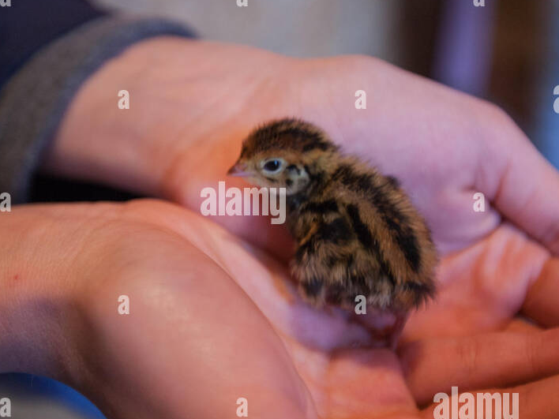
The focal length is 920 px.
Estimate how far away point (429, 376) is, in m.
0.250
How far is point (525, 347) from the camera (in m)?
0.245
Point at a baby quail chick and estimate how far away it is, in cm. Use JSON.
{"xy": [342, 220], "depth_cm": 25.6}
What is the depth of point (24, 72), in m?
0.299
